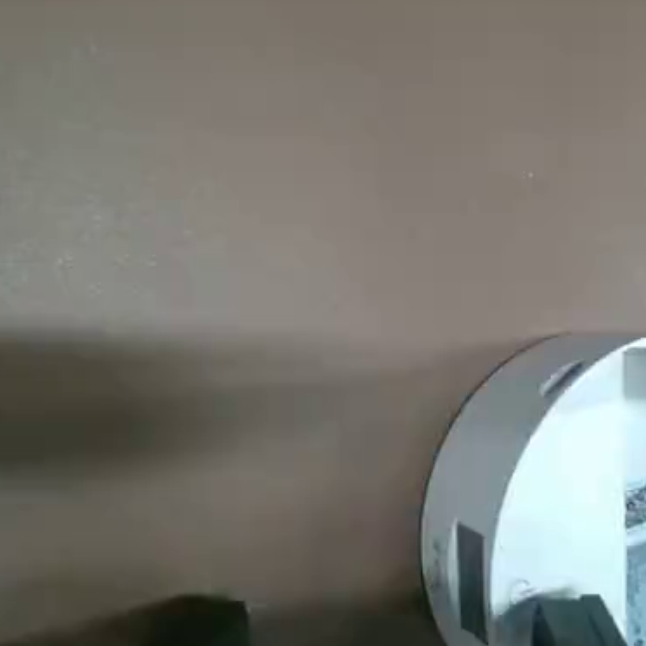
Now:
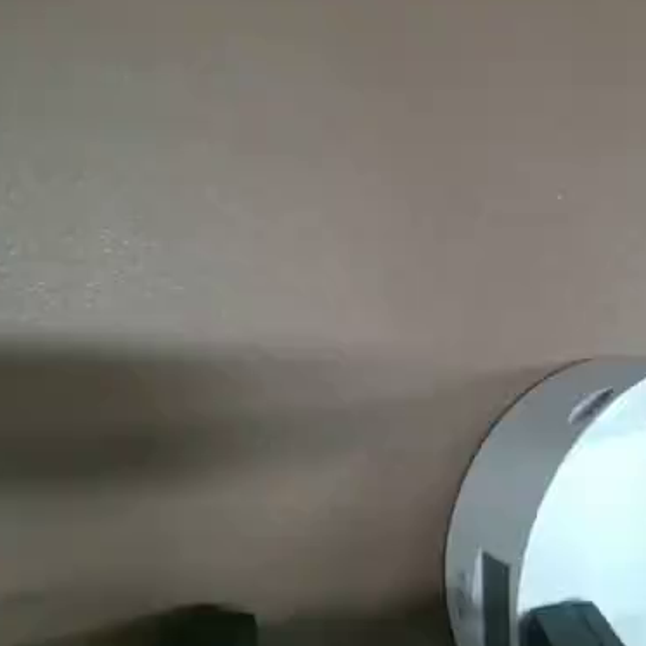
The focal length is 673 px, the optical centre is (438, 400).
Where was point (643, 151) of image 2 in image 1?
[609, 131]
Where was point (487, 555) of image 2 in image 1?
[462, 526]
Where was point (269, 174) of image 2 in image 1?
[238, 154]
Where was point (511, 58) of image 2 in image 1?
[478, 38]
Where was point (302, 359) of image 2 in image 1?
[275, 339]
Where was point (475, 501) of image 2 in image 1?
[450, 476]
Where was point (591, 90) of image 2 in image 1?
[557, 71]
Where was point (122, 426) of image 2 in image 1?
[96, 408]
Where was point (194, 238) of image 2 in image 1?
[165, 219]
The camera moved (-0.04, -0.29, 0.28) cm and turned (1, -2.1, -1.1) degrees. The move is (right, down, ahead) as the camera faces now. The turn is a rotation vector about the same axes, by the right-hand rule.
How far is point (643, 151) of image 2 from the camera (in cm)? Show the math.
In image 1: (609, 131)
Lens distortion: small
Without the rotation = (609, 131) rotated by (-1, 2.1, 1.1) degrees = (639, 145)
Parallax in y = 145 - 151 = -6 px, too small to triangulate
Depth ≈ 20.3 cm
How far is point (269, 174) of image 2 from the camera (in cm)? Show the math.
In image 1: (238, 154)
Lens distortion: small
Without the rotation = (238, 154) rotated by (-1, 2.1, 1.1) degrees = (270, 166)
Parallax in y = 166 - 174 = -8 px, too small to triangulate
Depth ≈ 15.5 cm
